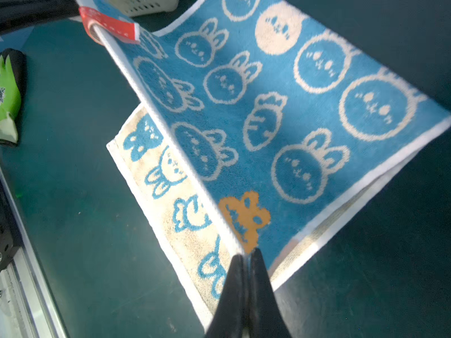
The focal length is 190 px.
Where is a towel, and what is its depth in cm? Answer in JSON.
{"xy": [273, 128], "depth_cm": 17.8}
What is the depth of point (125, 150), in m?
0.238
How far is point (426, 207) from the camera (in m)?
0.140
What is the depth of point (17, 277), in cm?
28.3
